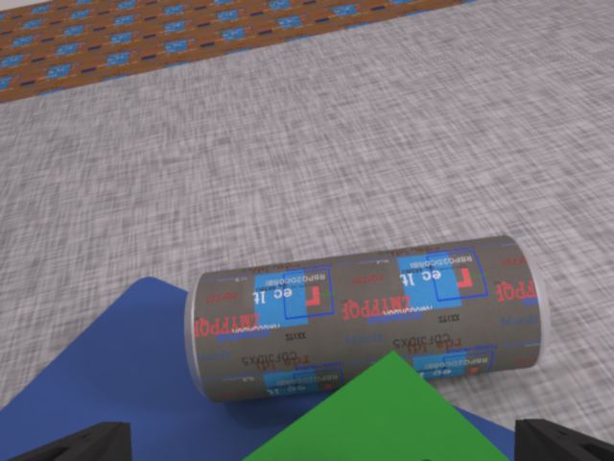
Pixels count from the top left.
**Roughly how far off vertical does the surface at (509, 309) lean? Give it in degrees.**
46

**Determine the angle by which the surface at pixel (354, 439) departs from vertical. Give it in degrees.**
90

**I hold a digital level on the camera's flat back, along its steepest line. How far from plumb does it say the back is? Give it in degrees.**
42

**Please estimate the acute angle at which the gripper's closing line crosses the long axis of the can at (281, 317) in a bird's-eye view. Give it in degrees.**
3

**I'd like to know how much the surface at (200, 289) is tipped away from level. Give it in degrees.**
5

